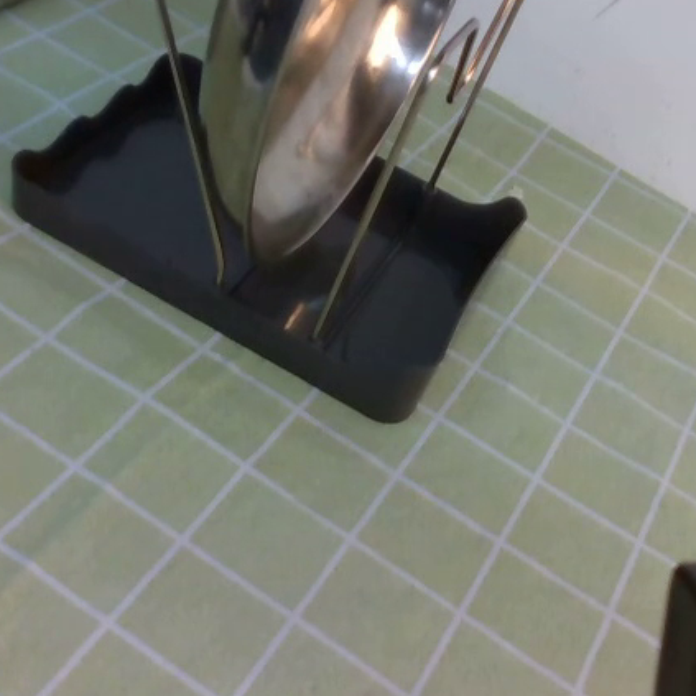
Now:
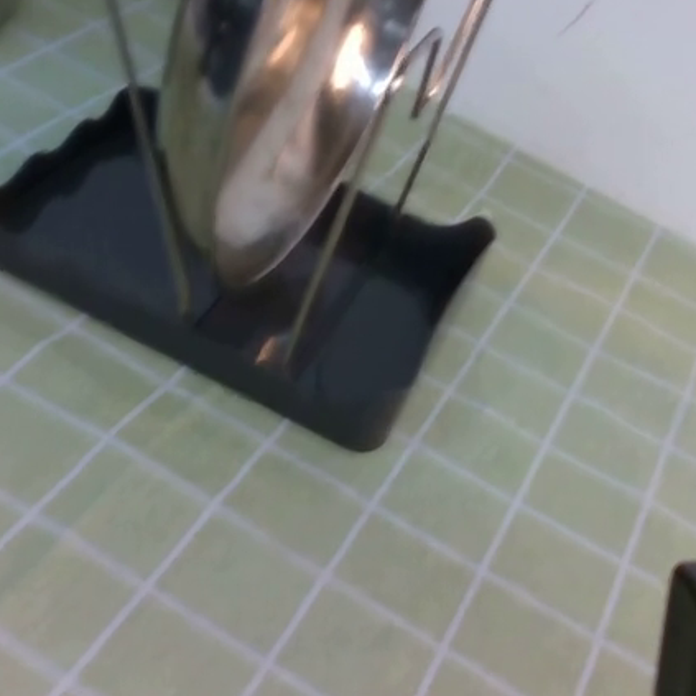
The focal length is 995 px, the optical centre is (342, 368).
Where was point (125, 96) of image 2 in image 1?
[166, 62]
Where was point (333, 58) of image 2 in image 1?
[370, 36]
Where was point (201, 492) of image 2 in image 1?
[233, 455]
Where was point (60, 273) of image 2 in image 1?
[102, 237]
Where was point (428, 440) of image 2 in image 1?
[452, 414]
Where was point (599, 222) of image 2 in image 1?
[629, 205]
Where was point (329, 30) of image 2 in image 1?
[367, 8]
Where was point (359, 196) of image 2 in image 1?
[395, 170]
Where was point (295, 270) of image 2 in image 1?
[330, 242]
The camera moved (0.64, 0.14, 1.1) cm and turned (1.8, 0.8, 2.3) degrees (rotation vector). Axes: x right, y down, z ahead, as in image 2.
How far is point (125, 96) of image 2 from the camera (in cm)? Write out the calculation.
In image 1: (166, 62)
Lens distortion: small
Without the rotation = (166, 62) rotated by (-1.8, -0.8, -2.3) degrees = (142, 103)
Shift in x = 142 - 125 = 17 px
Pixels from centre = 142 - 342 = -200 px
Depth = (focal length * move right - pixels from centre * move ahead) / shift = (995 * 0.64 - (-200) * 1.1) / 17 = (636.8 - (-220)) / 17 = 856.8 / 17 = 50.4 cm
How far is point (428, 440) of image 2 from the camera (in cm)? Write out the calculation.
In image 1: (452, 414)
Lens distortion: small
Without the rotation = (452, 414) rotated by (-1.8, -0.8, -2.3) degrees = (441, 441)
Shift in x = 441 - 428 = 13 px
Pixels from centre = 441 - 342 = 99 px
Depth = (focal length * move right - pixels from centre * move ahead) / shift = (995 * 0.64 - 99 * 1.1) / 13 = (636.8 - 108.9) / 13 = 527.9 / 13 = 40.6 cm
